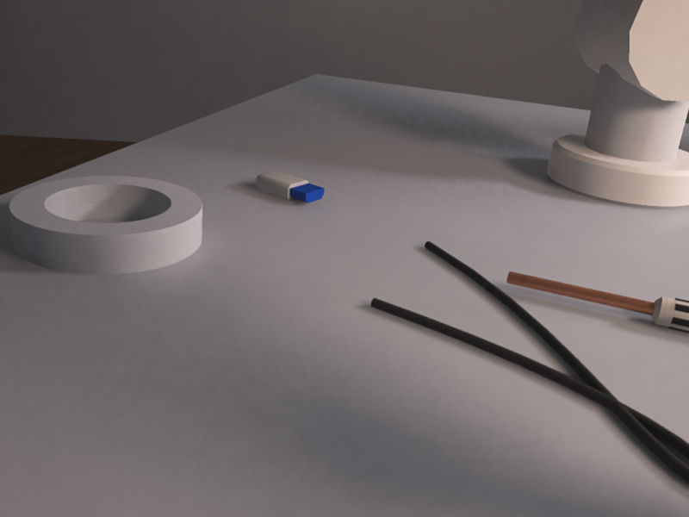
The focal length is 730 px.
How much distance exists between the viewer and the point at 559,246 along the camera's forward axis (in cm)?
52.5

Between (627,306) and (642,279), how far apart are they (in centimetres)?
7.3

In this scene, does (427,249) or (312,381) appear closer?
(312,381)

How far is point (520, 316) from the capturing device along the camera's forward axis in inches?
16.04

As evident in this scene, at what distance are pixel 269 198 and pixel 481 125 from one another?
0.43 meters

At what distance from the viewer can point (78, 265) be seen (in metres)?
0.41

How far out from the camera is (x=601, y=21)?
0.64 metres

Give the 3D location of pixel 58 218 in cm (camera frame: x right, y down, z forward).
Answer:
(-16.7, -2.3, 42.5)

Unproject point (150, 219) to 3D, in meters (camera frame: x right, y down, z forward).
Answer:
(-0.116, -0.023, 0.437)

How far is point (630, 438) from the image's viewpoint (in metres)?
0.31

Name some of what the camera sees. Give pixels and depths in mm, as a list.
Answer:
- plug (288, 187): 562 mm

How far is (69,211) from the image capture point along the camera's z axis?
1.578 ft

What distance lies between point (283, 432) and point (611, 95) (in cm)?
48.5

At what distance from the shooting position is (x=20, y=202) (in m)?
0.44

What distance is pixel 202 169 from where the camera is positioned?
2.058 feet

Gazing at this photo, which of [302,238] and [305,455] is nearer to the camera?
[305,455]

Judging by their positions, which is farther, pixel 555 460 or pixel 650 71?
pixel 650 71

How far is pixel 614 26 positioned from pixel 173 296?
0.44 m
